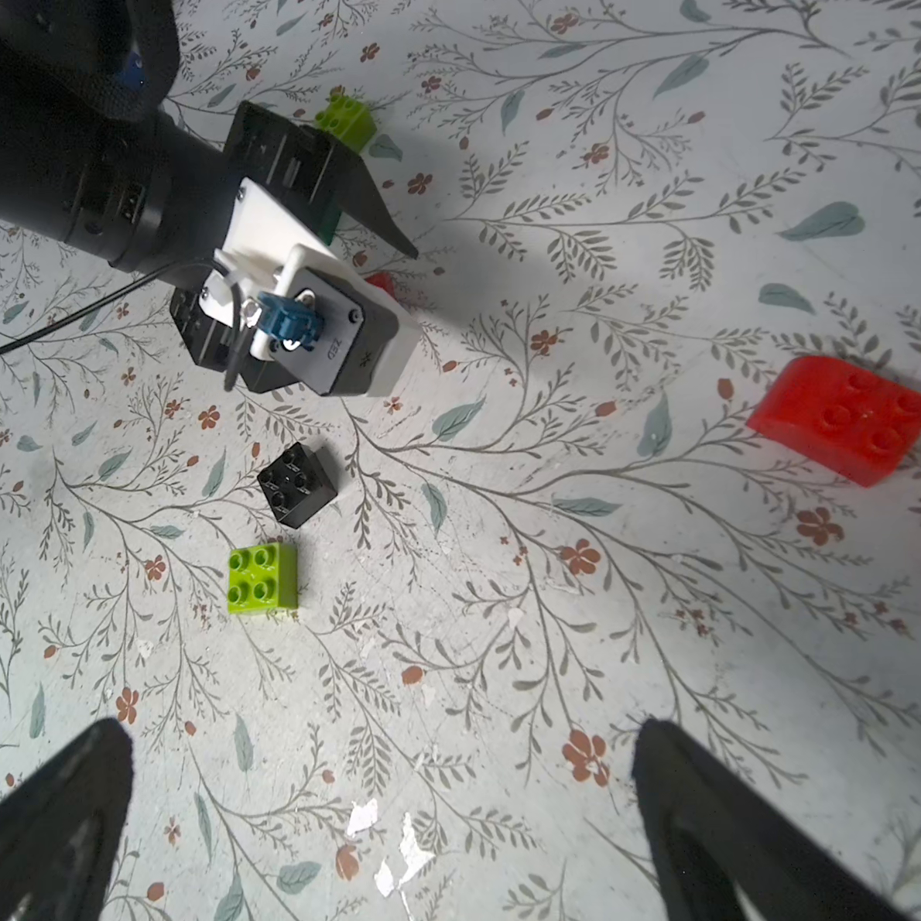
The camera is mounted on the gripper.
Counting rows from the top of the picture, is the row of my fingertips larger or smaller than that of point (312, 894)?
smaller

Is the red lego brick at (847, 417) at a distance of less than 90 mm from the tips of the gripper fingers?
nope

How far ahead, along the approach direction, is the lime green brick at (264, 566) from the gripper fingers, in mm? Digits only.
158

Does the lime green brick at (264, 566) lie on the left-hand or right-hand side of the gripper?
left

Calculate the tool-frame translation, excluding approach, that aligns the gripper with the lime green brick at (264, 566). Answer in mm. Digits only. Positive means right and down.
-67, 83

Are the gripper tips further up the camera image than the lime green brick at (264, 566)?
nope

